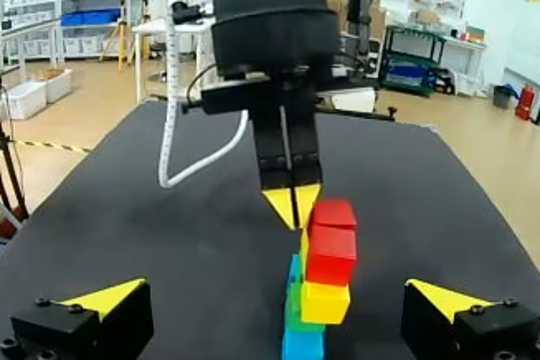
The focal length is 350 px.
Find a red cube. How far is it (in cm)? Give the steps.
Location: (332, 245)
Edges: (307, 253), (356, 258)
Size in the image = √((356 - 307)² + (258 - 253)²) = 49 px
True size ≈ 3.2 cm
Depth = focal length × true size / size in the image = 350 × 3.2 / 49 = 22.9 cm
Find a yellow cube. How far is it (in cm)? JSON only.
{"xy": [324, 303], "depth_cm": 22.5}
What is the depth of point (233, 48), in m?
0.164
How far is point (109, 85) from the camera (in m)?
3.211
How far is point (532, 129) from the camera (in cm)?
341.9
